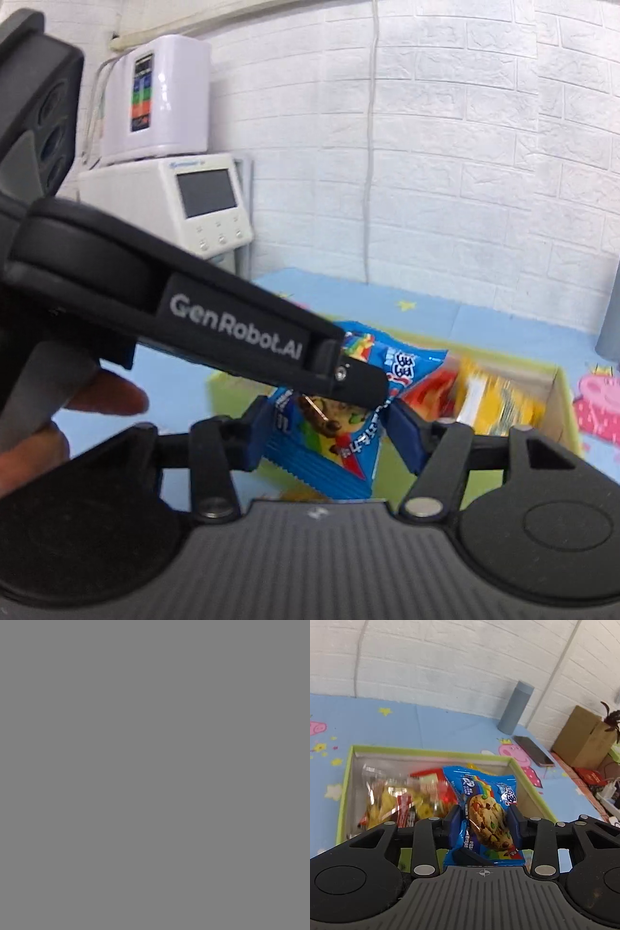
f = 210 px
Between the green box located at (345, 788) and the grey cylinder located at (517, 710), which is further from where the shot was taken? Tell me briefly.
The grey cylinder is further.
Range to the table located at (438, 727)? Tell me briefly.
About 56.5 cm.
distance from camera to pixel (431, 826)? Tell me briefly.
The camera is 9.7 cm from pixel (431, 826).
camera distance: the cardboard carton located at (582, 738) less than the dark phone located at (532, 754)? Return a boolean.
False
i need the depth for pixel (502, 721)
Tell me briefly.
It's about 68.1 cm away.
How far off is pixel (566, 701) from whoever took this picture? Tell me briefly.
77.8 cm from the camera.
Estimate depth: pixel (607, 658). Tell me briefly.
It's 65.5 cm away.
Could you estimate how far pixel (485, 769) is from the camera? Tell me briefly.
37.6 cm.
